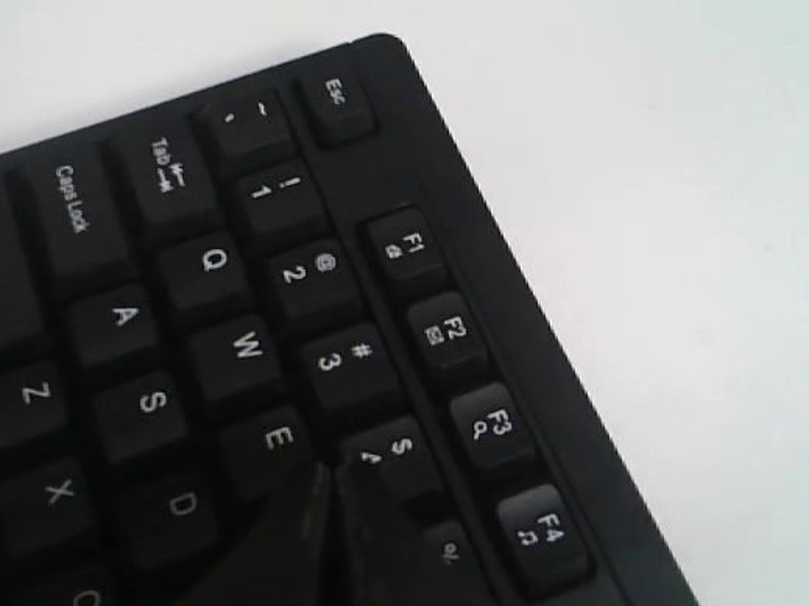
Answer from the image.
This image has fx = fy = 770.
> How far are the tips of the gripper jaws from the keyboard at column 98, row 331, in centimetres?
6.2 cm
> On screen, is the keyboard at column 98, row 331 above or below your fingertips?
above
